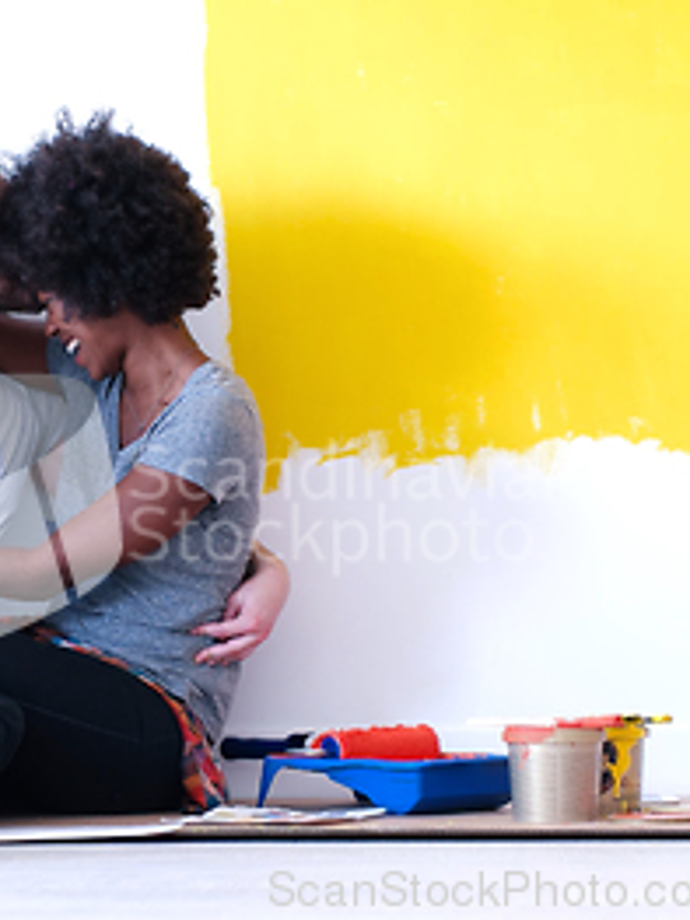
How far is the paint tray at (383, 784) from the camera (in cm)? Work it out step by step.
Opposite edges: (258, 786), (511, 783)
True span ≈ 33.4 cm
Apparent span = √((511 - 258)² + (786 - 783)²) = 253 px
Focal length ≈ 3970 px
Depth = focal length × true span / apparent span = 3970 × 33.4 / 253 = 524.1 cm
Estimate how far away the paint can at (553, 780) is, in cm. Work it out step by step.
Opposite edges: (501, 738), (604, 738)
True span ≈ 13.2 cm
Apparent span = 604 - 501 = 103 px
Depth = focal length × true span / apparent span = 3970 × 13.2 / 103 = 508.8 cm
